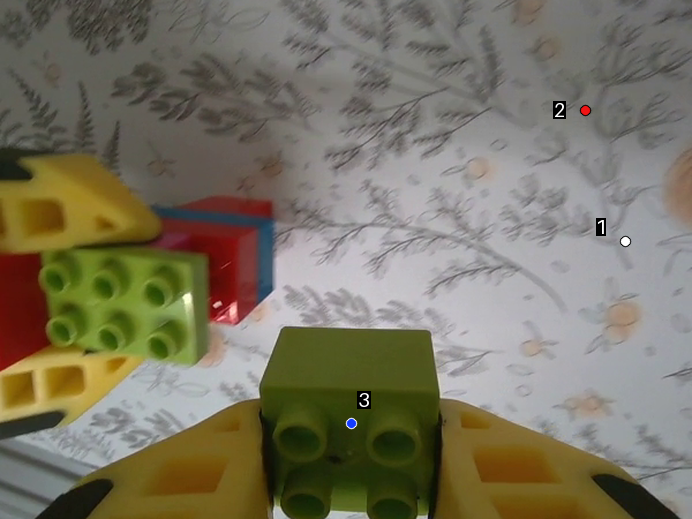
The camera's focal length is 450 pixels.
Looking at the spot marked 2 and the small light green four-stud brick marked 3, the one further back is the spot marked 2.
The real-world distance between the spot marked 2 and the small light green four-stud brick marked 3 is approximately 0.172 m.
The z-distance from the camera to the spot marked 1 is 0.196 m.
